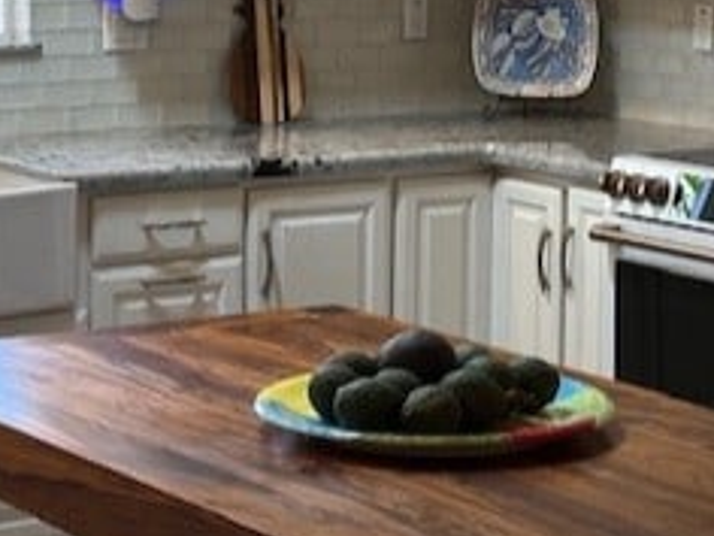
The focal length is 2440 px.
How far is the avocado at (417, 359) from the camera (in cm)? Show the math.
Endpoints: (375, 357), (458, 357)
Real span ≈ 10.3 cm
Apparent span = 458 - 375 = 83 px
Depth = focal length * real span / apparent span = 2440 * 10.3 / 83 = 302.8 cm
